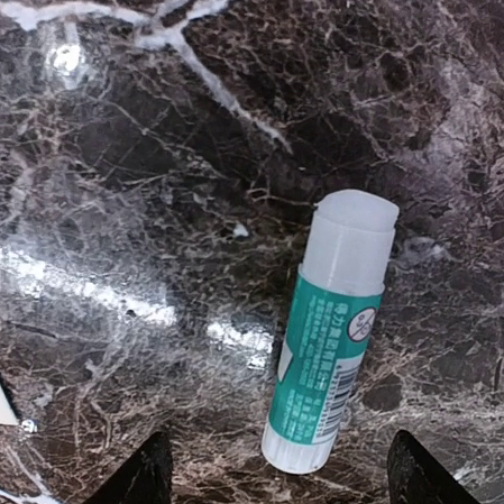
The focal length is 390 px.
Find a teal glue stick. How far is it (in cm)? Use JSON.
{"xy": [340, 281], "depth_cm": 9.0}
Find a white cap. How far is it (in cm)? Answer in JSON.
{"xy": [350, 239], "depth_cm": 8.9}
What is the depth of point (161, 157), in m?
0.099
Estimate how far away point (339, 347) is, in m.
0.095
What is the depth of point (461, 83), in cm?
9.6
